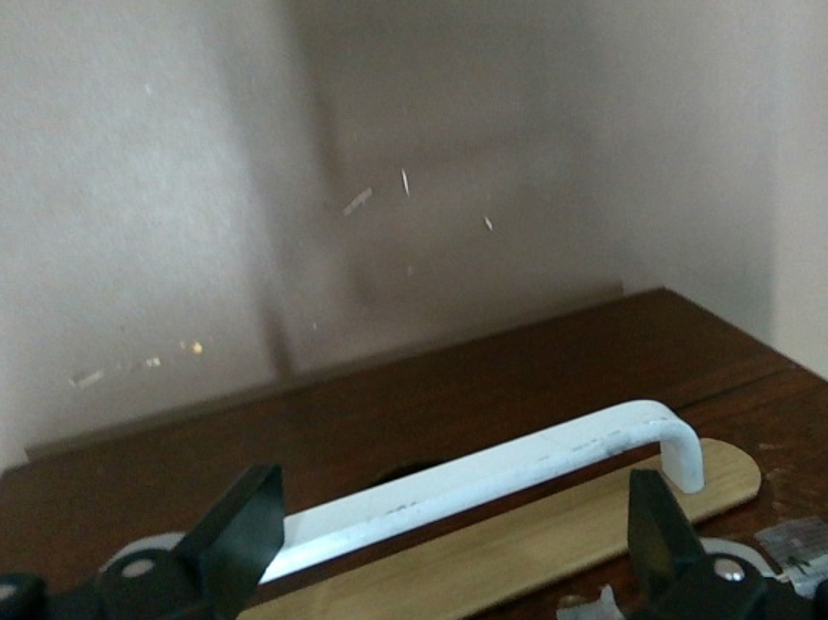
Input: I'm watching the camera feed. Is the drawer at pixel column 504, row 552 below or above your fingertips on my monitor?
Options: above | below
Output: below
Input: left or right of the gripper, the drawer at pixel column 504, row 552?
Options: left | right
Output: right
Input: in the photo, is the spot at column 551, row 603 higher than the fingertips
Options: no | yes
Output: no
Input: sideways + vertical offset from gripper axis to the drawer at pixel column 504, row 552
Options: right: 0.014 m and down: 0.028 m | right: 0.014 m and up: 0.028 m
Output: right: 0.014 m and down: 0.028 m
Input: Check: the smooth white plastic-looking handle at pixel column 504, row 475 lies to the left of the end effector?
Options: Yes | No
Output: No
